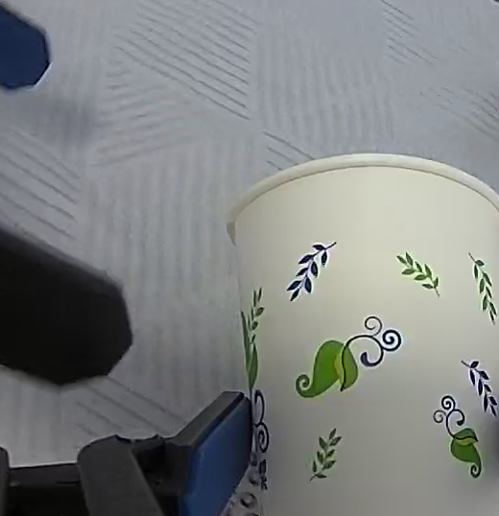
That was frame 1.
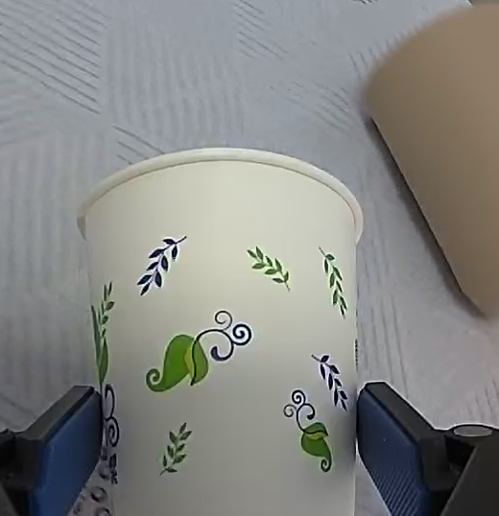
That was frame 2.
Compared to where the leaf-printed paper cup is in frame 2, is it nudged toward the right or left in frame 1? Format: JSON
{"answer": "right"}
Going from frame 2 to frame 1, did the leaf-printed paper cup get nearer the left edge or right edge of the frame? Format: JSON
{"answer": "right edge"}
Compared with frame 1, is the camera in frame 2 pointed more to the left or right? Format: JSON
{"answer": "right"}
